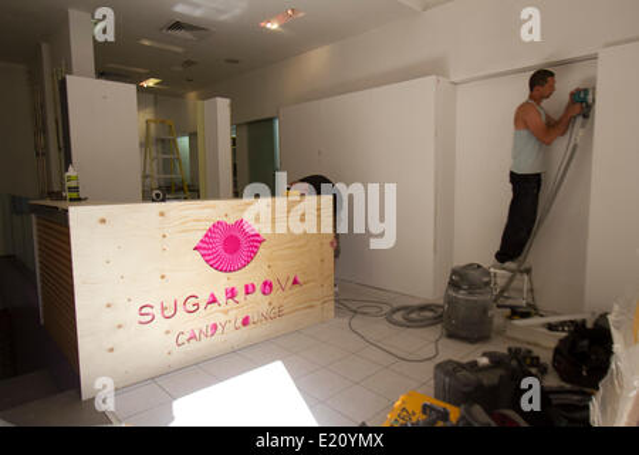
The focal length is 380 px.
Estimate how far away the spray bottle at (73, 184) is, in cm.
250.2
